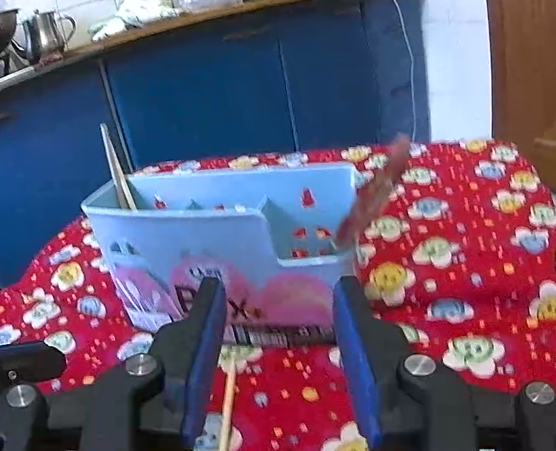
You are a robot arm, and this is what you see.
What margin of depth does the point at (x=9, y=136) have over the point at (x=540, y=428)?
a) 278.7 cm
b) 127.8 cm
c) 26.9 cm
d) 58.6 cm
d
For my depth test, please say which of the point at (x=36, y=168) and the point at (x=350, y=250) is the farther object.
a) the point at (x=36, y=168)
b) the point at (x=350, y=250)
a
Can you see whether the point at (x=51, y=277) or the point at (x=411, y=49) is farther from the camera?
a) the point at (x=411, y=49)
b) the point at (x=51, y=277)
a
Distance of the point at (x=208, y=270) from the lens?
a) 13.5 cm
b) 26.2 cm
b
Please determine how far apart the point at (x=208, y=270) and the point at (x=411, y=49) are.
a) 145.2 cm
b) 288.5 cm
a
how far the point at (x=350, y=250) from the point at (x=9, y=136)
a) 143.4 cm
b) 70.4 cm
b
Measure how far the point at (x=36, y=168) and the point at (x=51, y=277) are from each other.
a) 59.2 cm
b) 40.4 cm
b
